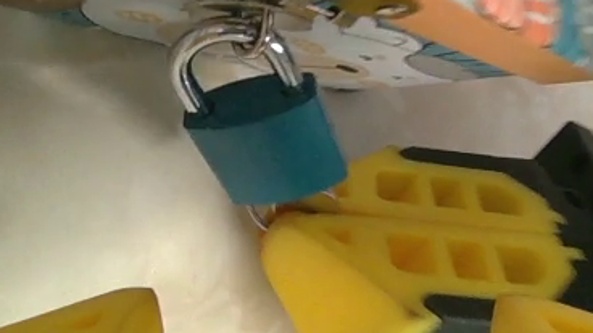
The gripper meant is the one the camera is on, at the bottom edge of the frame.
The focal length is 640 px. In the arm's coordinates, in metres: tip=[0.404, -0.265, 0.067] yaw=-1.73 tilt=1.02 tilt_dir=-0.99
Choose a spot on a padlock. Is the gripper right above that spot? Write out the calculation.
Padlock: at (261, 129)
Going straight down, the gripper lands at: (124, 289)
Offset right in the image ~ 0.001 m
Offset up in the image ~ 0.031 m
Image right, in the arm's axes = (cos(yaw), sin(yaw)) = (cos(-1.73), sin(-1.73)) = (-0.159, -0.987)
Image up, in the arm's axes = (-sin(yaw), cos(yaw)) = (0.987, -0.159)
Move = offset right * image right + offset up * image up = 0.001 * (-0.159, -0.987) + 0.031 * (0.987, -0.159) = (0.030, -0.006) m
New position = tip + move = (0.404, -0.265) + (0.030, -0.006) = (0.434, -0.271) m
Length of the move = sqrt(0.030**2 + (-0.006)**2) = 0.031 m
Lined up (within 0.02 m)? 0.031 >= 0.02, so no
